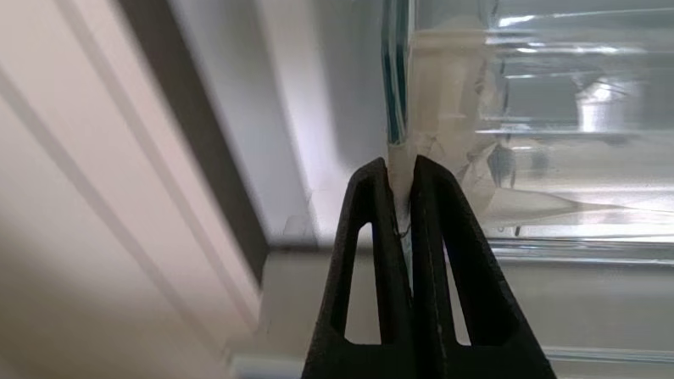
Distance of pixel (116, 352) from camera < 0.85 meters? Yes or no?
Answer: yes
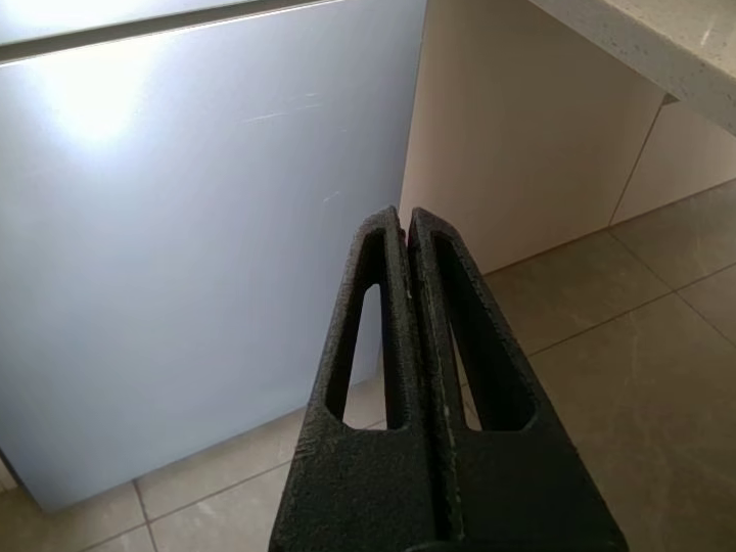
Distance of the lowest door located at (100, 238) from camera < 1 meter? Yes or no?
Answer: yes
